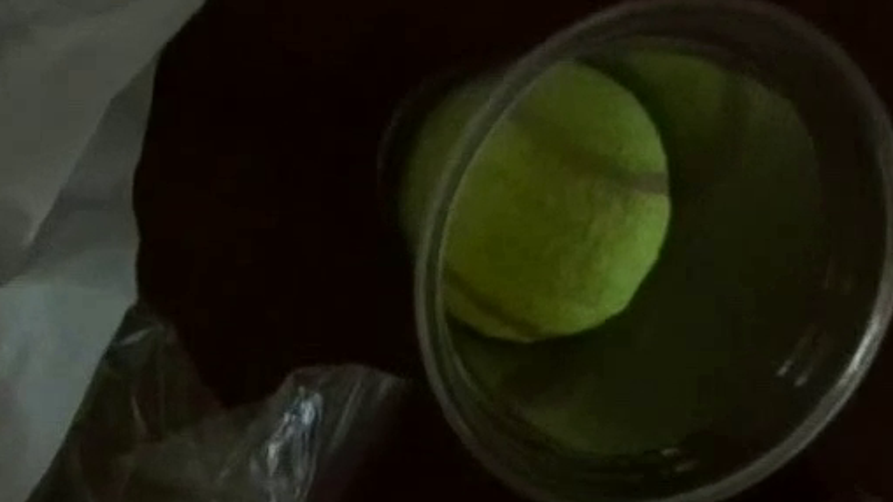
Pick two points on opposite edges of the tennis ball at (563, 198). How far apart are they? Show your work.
Actual span: about 5.0 cm
Edge pixels: (439, 222), (669, 179)
Span in the image = sqrt((669 - 439)^2 + (222 - 179)^2) = 234 px
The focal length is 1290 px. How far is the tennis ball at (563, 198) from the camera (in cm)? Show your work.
Depth = focal length * actual span / span in the image = 1290 * 5.0 / 234 = 27.6 cm
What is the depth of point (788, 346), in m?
0.260
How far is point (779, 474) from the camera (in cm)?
38.5
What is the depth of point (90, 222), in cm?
28.2
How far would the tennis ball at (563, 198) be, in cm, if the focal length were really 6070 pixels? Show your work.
Depth = focal length * actual span / span in the image = 6070 * 5.0 / 234 = 129.7 cm
